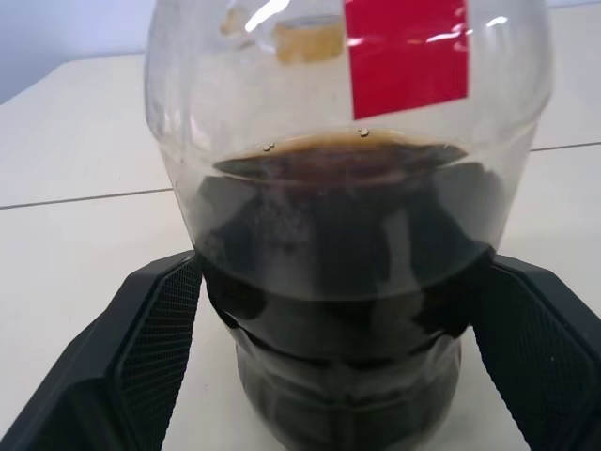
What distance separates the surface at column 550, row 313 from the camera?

Looks like 2.5 inches.

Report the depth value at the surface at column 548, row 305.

I'd estimate 2.6 inches.

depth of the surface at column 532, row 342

Looks like 2.7 inches.

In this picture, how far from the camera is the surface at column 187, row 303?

Somewhere near 3.3 inches.

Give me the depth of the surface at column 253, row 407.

Around 3.9 inches.

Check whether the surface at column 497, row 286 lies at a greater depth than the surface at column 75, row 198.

no

